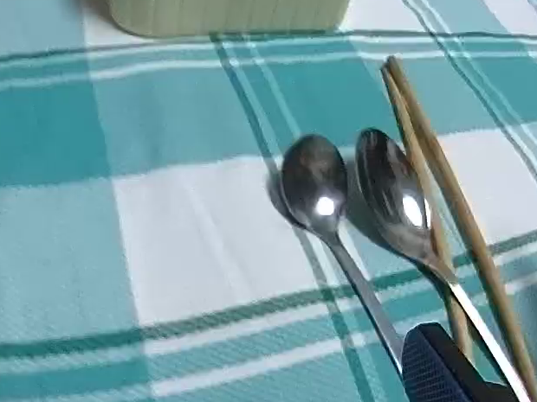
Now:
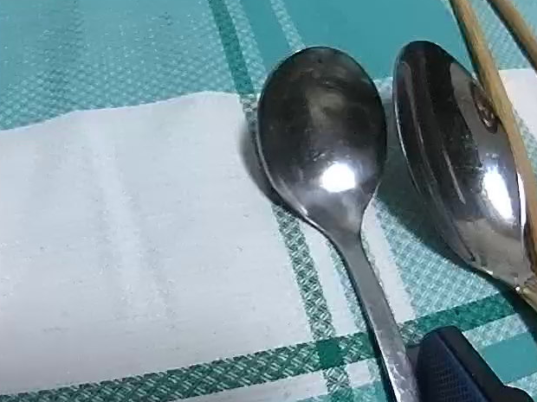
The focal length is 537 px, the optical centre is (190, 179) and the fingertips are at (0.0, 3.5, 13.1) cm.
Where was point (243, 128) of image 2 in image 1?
[268, 176]
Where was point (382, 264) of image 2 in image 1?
[352, 252]
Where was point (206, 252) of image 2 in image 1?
[263, 250]
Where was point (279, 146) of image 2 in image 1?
[292, 188]
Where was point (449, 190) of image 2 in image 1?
[385, 211]
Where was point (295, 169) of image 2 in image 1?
[302, 201]
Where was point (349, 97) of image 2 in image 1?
[330, 162]
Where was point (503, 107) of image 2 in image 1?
[419, 163]
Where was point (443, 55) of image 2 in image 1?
[383, 137]
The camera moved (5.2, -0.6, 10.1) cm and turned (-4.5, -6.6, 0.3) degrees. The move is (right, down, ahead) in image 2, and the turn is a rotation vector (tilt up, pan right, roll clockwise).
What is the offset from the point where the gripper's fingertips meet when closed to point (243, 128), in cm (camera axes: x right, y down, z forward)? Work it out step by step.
In image 1: (268, 176)
Lens distortion: small
Without the rotation = (268, 176) rotated by (4.5, 6.6, -0.3) degrees = (333, 133)
Disparity in x = 333 - 243 = 90 px
Pixels from centre = 333 - 190 = 143 px
Depth = (focal length * move right - pixels from centre * move ahead) / disparity = (537 * 5.2 - 143 * 10.1) / 90 = (2792.4 - 1444.3) / 90 = 1348.1 / 90 = 15.0 cm
Right of the camera = (x - centre x) * depth / focal length = (243 - 190) * 15.0 / 537 = 1.5 cm
Down from the camera = (y - centre y) * depth / focal length = (128 - 179) * 15.0 / 537 = -1.4 cm
Offset = (right, down, depth) - fingertips = (1.5, -1.4, 15.0) - (0.0, 3.5, 13.1) = (1.5, -4.9, 1.9) cm
Is that point where the fingertips would close? no
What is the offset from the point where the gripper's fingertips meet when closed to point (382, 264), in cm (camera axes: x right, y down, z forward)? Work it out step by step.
In image 1: (352, 252)
Lens distortion: noticeable, but triangulation still works here
Without the rotation = (352, 252) rotated by (4.5, 6.6, -0.3) degrees = (421, 211)
Disparity in y = 211 - 264 = -53 px
Pixels from centre = 211 - 179 = 32 px
Depth = (focal length * move down - pixels from centre * move ahead) / disparity = (537 * (-0.6) - 32 * 10.1) / (-53) = (-322.2 - 323.2) / (-53) = -645.4 / (-53) = 12.2 cm
Right of the camera ~ 4.6 cm
Down from the camera ~ 2.0 cm
Offset = (right, down, depth) - fingertips = (4.6, 2.0, 12.2) - (0.0, 3.5, 13.1) = (4.6, -1.5, -0.9) cm
Is that point where the fingertips would close? maybe
